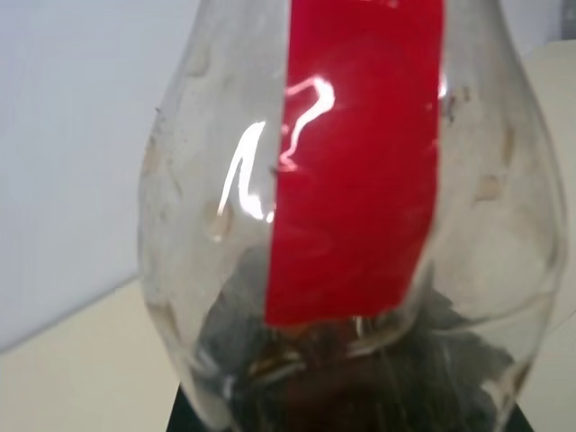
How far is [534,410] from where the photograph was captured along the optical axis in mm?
225

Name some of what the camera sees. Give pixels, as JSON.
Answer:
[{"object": "bottle", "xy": [351, 207]}]

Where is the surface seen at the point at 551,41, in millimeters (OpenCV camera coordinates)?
(583, -390, 772)

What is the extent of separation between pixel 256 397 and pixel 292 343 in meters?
0.011

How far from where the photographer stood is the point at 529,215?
0.635ft

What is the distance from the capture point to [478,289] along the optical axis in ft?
0.563

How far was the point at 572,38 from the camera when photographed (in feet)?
2.457

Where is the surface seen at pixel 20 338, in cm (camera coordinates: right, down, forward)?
(-39.0, 17.7, 51.0)

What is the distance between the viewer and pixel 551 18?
2.483ft

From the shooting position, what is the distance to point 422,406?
0.178 feet

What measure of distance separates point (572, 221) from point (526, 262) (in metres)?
0.191

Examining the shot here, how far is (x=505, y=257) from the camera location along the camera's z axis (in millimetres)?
181

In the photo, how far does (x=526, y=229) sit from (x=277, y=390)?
0.188 metres

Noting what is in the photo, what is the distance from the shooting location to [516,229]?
189 millimetres
